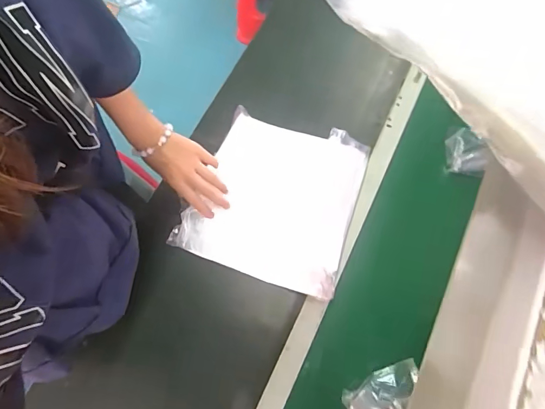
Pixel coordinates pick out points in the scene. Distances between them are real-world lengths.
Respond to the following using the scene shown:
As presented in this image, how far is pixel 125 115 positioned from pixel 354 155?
348mm

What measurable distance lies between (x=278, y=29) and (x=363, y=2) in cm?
77.8

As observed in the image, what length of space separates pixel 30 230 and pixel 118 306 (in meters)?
0.205

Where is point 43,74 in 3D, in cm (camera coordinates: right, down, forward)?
(-15.7, -8.9, 26.0)

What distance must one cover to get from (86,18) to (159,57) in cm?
141.1

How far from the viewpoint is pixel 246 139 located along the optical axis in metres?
0.656

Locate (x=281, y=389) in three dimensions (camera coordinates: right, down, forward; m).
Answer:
(0.012, 0.249, 0.509)

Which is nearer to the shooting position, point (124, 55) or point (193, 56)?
point (124, 55)

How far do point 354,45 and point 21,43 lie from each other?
2.137 feet

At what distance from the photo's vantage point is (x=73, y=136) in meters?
0.320

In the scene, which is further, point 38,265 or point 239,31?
point 239,31

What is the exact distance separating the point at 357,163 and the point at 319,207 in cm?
9.5

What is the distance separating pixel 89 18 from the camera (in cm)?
29.9

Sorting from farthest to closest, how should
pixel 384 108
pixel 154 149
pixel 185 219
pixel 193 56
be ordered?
pixel 193 56 → pixel 384 108 → pixel 185 219 → pixel 154 149

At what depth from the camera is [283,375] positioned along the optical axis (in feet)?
1.703

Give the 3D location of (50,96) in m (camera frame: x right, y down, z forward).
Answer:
(-0.163, -0.079, 0.277)

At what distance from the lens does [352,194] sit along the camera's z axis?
60.5 centimetres

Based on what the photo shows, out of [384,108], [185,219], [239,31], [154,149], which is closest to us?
[154,149]

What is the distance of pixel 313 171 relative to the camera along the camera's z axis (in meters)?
0.628

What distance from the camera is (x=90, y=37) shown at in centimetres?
30.3

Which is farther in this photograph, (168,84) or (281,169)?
(168,84)

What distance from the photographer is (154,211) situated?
60.4 cm

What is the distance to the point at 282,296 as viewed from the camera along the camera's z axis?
0.564 metres
